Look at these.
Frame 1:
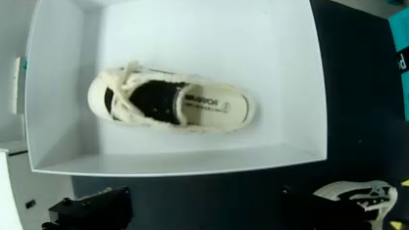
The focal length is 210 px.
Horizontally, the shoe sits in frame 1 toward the left.
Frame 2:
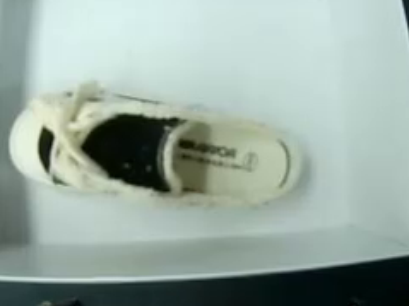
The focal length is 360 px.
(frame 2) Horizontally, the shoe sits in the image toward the left.
